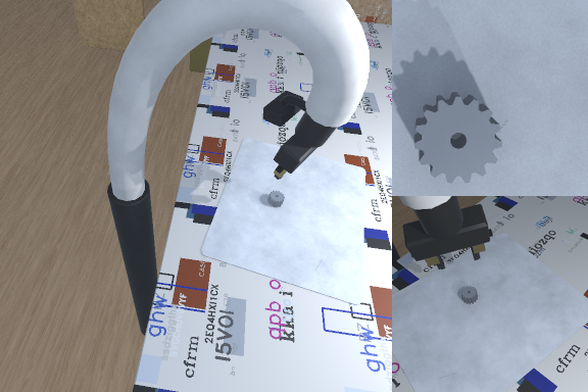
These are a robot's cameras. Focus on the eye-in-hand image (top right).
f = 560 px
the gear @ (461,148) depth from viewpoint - 20.5 cm
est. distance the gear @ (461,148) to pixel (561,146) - 4.8 cm
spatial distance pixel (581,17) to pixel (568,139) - 5.0 cm
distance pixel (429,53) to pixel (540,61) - 4.5 cm
